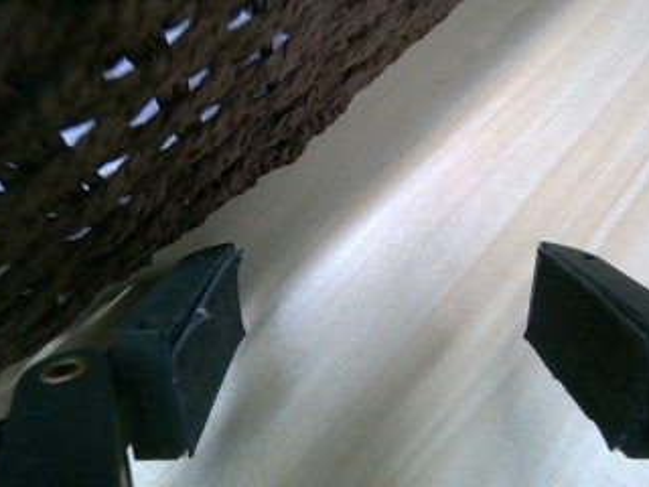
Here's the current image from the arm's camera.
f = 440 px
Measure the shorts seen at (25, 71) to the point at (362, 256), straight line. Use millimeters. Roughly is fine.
I don't see any shorts in this image.
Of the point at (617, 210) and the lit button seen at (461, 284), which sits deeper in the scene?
The camera can't see the lit button from here.
